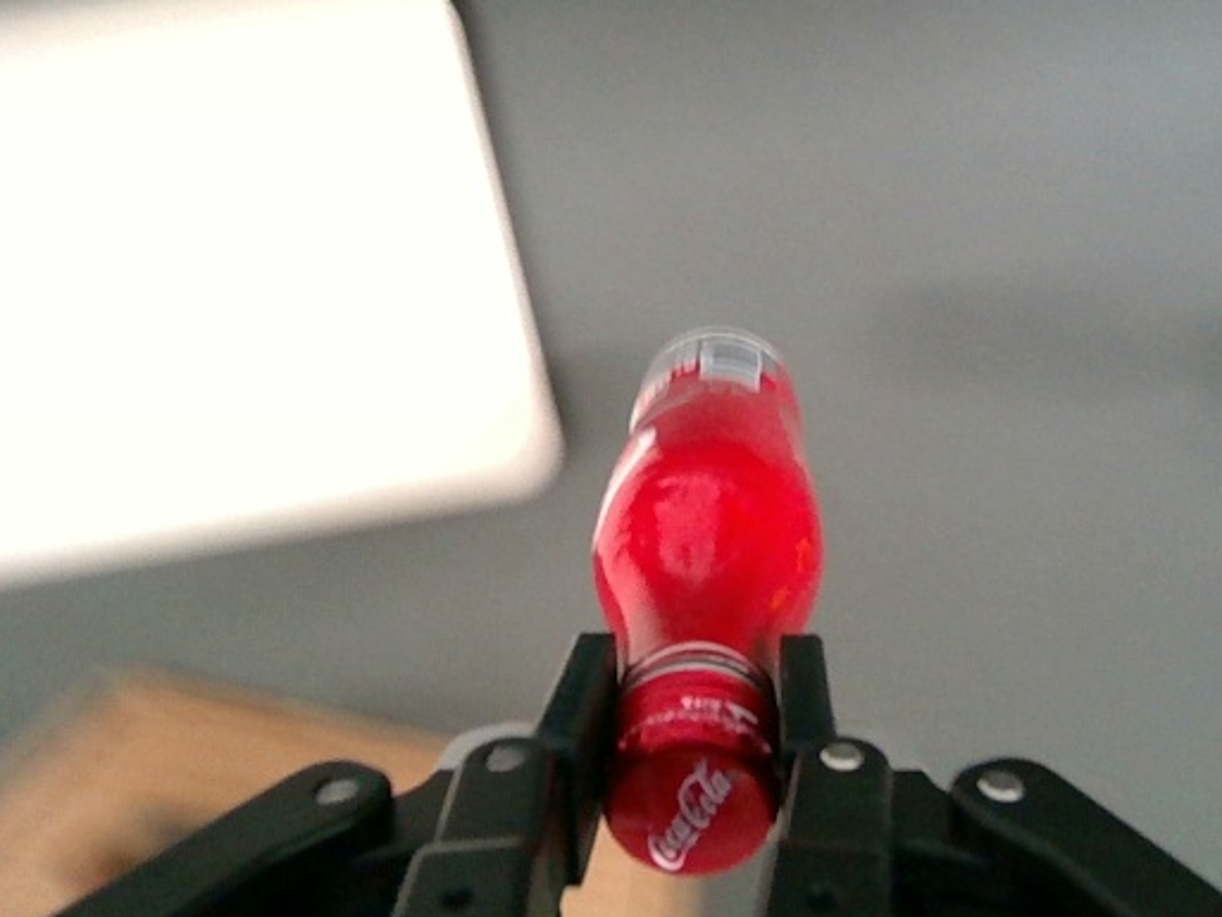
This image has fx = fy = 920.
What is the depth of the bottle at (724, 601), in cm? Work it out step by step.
Physical size ≈ 4.3 cm
Endpoints: (601, 601), (815, 601)
Size in the image = 815 − 601 = 214 px
Distance = focal length × physical size / size in the image = 920 × 4.3 / 214 = 18.5 cm
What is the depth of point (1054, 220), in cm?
46.7
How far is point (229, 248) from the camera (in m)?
0.45
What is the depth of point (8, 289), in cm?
44.8
